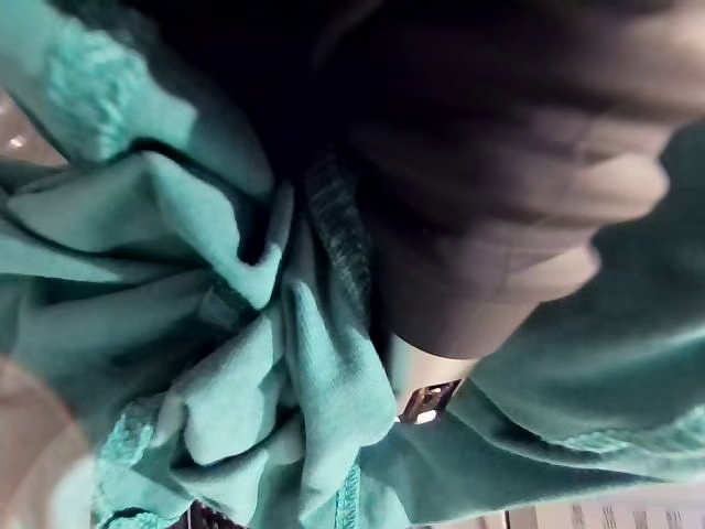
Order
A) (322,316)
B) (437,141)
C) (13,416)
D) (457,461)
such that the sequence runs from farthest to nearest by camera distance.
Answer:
(457,461)
(13,416)
(322,316)
(437,141)

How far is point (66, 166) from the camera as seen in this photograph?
0.069 meters

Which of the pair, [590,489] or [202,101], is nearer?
[202,101]

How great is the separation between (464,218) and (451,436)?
107mm

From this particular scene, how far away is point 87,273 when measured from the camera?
0.074 m

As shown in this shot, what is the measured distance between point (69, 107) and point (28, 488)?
4.40 inches

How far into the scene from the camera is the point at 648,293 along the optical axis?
6.9 cm

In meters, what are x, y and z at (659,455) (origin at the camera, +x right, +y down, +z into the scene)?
(0.081, 0.049, 0.089)

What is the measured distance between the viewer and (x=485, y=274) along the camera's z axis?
0.201 ft

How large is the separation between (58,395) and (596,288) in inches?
5.50

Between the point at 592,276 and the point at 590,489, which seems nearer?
the point at 592,276

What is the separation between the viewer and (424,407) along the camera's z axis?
0.090m

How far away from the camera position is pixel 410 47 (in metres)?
0.044

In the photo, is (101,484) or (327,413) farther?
(101,484)

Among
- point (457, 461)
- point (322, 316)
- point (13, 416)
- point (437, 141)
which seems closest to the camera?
point (437, 141)

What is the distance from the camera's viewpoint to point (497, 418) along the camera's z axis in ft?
0.343

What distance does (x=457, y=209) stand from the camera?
5.5 cm

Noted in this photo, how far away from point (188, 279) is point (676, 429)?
113 millimetres

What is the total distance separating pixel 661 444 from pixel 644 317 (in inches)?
1.41

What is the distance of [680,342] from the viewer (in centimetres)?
6.7

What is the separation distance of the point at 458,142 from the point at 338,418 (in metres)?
0.061

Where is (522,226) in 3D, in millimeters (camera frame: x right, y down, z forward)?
(26, -8, 54)

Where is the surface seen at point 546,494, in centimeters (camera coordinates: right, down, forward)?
(6.6, 7.8, 11.8)
